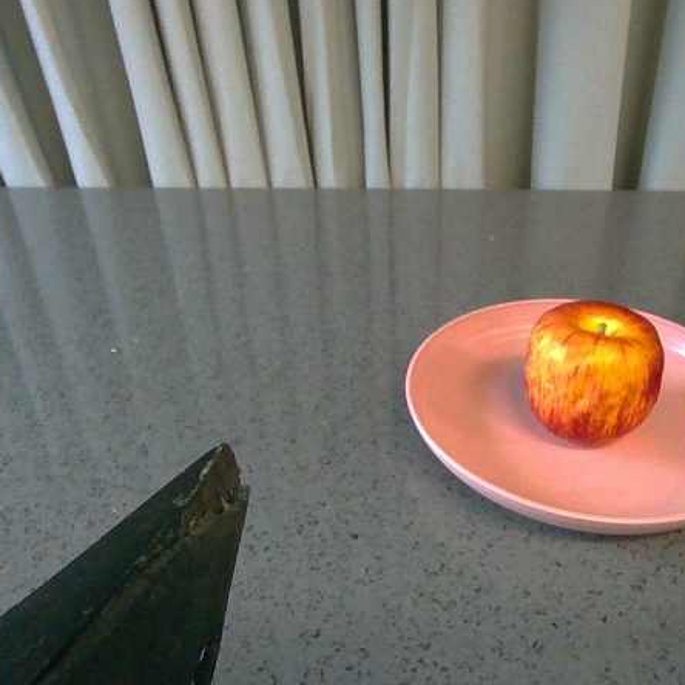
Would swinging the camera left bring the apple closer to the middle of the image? No
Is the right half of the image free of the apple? No
